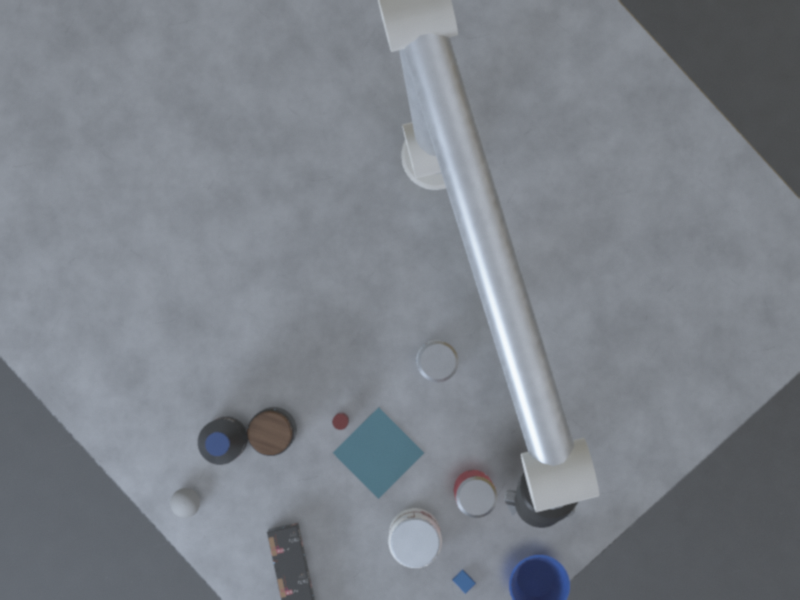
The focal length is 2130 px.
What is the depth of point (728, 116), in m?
3.502
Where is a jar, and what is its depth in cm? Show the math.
Location: (271, 431)
Edge pixels: (254, 449), (289, 413)
Size in pixels = √((289 − 254)² + (449 − 413)²) = 50 px
Physical size ≈ 6.5 cm
Depth = focal length × physical size / size in pixels = 2130 × 6.5 / 50 = 276.9 cm
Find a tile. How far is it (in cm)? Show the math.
Location: (378, 452)
Edge pixels: (355, 475), (401, 430)
Size in pixels = √((401 − 355)² + (475 − 430)²) = 64 px
Physical size ≈ 8.6 cm
Depth = focal length × physical size / size in pixels = 2130 × 8.6 / 64 = 286.2 cm
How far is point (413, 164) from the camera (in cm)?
262.7
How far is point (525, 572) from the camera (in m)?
2.841
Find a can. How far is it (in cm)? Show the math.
Location: (475, 493)
Edge pixels: (468, 471), (483, 516)
Size in pixels = √((483 − 468)² + (516 − 471)²) = 47 px
Physical size ≈ 6.3 cm
Depth = focal length × physical size / size in pixels = 2130 × 6.3 / 47 = 285.5 cm
